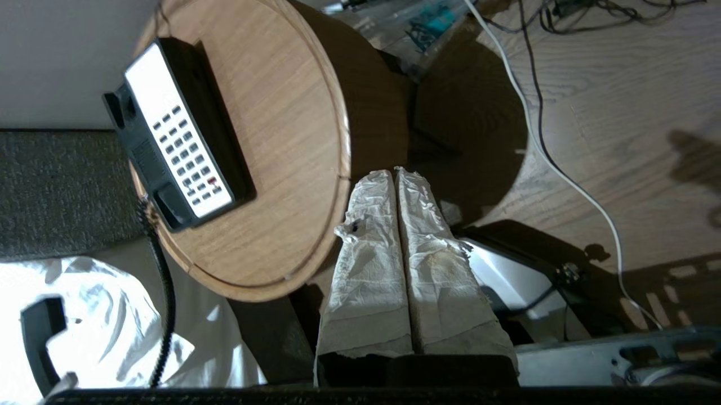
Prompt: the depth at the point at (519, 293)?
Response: 25.7 in or so.

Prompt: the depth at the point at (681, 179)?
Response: 26.9 in or so.

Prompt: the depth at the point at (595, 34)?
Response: 28.5 in or so.

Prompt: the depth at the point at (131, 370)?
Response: 28.2 in or so.

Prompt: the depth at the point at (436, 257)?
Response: 3.5 in or so.

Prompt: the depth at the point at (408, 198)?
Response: 4.1 in or so.

